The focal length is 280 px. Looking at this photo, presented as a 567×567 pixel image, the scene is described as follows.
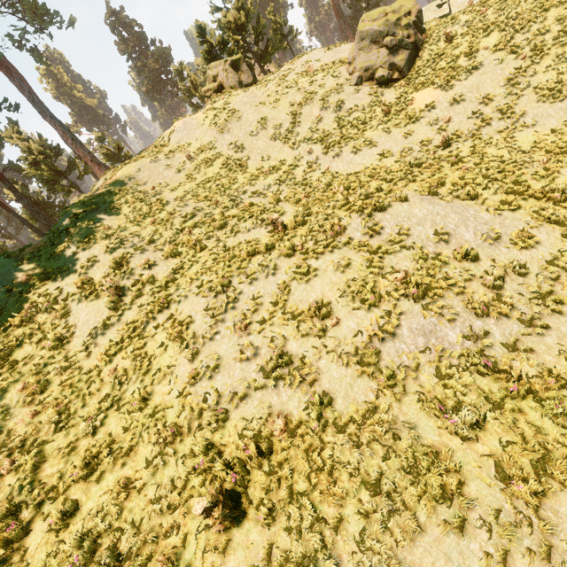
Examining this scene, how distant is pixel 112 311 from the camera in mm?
10461

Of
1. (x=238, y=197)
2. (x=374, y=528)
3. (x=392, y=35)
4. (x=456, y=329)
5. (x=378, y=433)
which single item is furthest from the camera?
(x=392, y=35)

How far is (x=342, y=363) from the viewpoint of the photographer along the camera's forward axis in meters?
7.04

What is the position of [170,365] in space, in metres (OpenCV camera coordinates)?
(-3.29, 2.39, 8.26)

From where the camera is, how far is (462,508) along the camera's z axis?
4.48 m

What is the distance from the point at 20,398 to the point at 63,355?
151 centimetres

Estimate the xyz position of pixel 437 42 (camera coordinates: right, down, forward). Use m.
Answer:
(9.41, -14.73, 17.36)

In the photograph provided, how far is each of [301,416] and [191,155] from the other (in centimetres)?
1778

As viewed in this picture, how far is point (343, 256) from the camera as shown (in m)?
9.45

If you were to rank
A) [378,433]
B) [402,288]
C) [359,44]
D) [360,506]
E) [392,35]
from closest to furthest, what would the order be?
[360,506] < [378,433] < [402,288] < [392,35] < [359,44]

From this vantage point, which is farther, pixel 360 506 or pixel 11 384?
pixel 11 384

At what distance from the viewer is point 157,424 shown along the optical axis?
7.04 m

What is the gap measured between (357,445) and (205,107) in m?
22.9

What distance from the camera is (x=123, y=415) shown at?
24.5 ft

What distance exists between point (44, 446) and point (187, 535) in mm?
4911

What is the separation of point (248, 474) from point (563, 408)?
20.5 feet

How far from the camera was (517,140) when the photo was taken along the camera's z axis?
42.2ft

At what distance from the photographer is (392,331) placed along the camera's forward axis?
702 cm

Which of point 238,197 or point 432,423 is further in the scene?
point 238,197

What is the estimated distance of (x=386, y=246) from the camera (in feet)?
30.4

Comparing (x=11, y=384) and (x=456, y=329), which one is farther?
(x=11, y=384)

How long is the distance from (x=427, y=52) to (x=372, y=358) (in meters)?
20.3

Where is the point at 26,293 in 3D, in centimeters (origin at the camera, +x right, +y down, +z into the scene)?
(-1071, 42, 1180)
